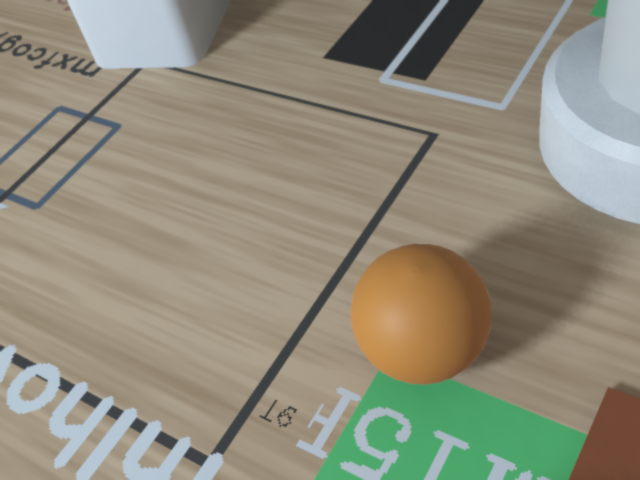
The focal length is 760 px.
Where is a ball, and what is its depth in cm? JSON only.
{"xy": [421, 313], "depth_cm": 21.2}
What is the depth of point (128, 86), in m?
0.376
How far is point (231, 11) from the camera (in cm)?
40.5
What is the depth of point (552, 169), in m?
0.283
